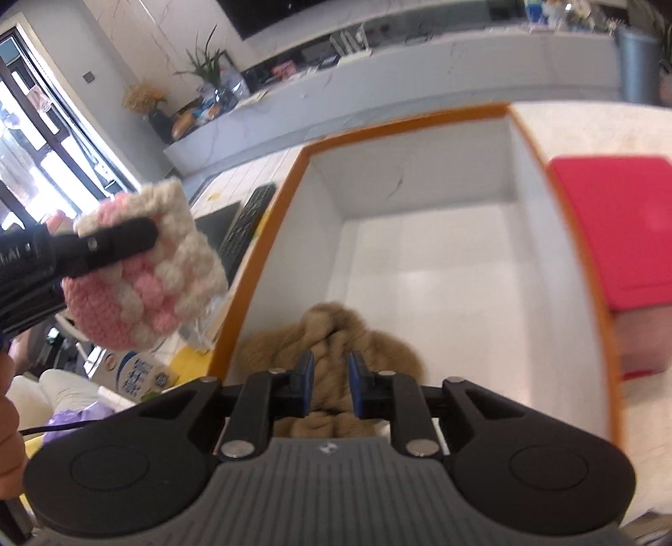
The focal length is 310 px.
<question>Next: the point at (191, 114) or the point at (212, 319), which is closer to the camera?
A: the point at (191, 114)
B: the point at (212, 319)</question>
<answer>B</answer>
<question>From where this photo was taken, how far away is the point at (220, 71)?
A: 1.9 ft
B: 5.1 ft
C: 8.2 ft
D: 3.1 ft</question>
<answer>B</answer>
<question>Give me the direct distance from the point at (151, 62) to the point at (381, 91).
A: 19.4 ft
B: 5.4 ft
C: 10.2 ft</question>
<answer>B</answer>
<question>Which would the camera see as farther away: the point at (180, 368) or the point at (151, 62)?
A: the point at (151, 62)
B: the point at (180, 368)</question>
<answer>A</answer>
<question>Looking at this photo, would you say the point at (453, 115) is nearer to the camera than the point at (381, 91)?
A: Yes
B: No</question>
<answer>A</answer>
<question>Using depth, how far is the point at (453, 115) from the point at (220, 71)?
A: 13.3 ft
B: 19.2 ft
C: 6.4 ft
D: 9.2 ft</question>
<answer>C</answer>
<question>Determine the distance from the point at (180, 368) to the point at (191, 114).
A: 10.3 ft
B: 6.6 ft</question>
<answer>B</answer>
